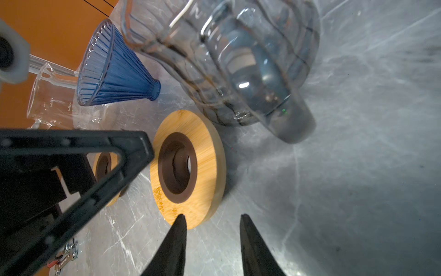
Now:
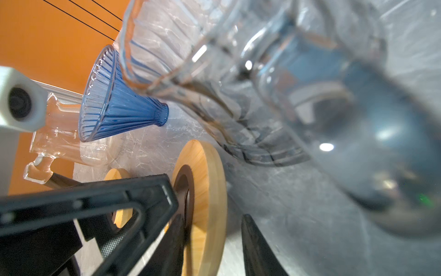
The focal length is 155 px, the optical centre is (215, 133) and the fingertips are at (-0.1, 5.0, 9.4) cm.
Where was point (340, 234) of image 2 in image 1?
[282, 175]
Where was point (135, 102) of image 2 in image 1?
[130, 74]
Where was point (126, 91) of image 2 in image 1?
[123, 63]
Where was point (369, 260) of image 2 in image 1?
[297, 190]
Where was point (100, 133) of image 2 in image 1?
[98, 98]
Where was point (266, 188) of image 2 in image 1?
[235, 147]
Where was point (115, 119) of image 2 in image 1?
[112, 86]
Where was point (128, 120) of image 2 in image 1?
[124, 89]
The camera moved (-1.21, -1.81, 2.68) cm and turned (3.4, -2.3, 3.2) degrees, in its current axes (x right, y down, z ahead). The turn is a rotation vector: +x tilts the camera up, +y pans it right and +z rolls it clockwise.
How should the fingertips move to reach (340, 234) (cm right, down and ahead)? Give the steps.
In image 1: (282, 175)
Lens distortion: small
Corrected for the turn = (282, 175) rotated by (-3.4, 2.3, -3.2) degrees = (293, 182)
Parallax in y = 182 - 234 = -52 px
Pixels from centre = 182 - 133 = 49 px
Depth = (focal length * move down - pixels from centre * move ahead) / parallax = (155 * (-1.81) - 49 * 2.68) / (-52) = (-280.55 - 131.32) / (-52) = -411.87 / (-52) = 7.9 cm
Right of the camera ≈ 6.4 cm
Down from the camera ≈ 4.8 cm
Offset = (right, down, depth) - fingertips = (6.4, 4.8, 7.9) - (-0.1, 5.0, 9.4) = (6.5, -0.2, -1.5) cm
If I closed now, would that point be between the fingertips? no
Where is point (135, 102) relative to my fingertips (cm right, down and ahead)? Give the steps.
In image 1: (130, 74)
Lens distortion: small, but non-square pixels can throw off triangulation
Depth by eye ≈ 15.9 cm
Right of the camera ≈ -8.2 cm
Down from the camera ≈ -2.9 cm
Offset = (right, down, depth) - fingertips = (-8.2, -2.9, 15.9) - (-0.1, 5.0, 9.4) = (-8.1, -7.9, 6.5) cm
If I closed now, would that point be between the fingertips? no
